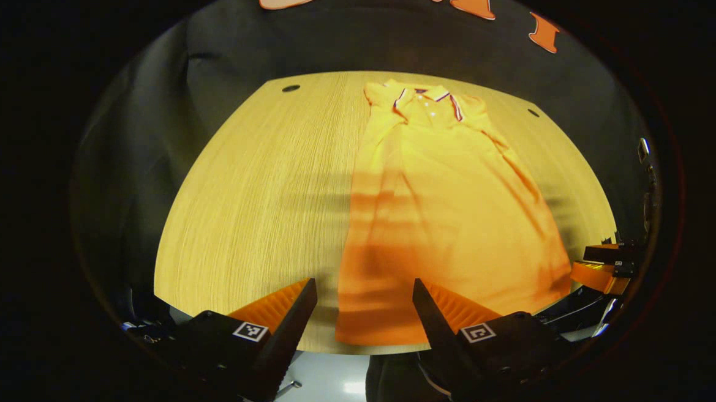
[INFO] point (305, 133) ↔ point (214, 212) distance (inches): 8
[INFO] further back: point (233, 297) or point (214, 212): point (214, 212)
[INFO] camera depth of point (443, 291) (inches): 4
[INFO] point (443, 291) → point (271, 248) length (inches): 7
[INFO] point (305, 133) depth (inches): 11
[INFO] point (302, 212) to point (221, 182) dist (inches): 6
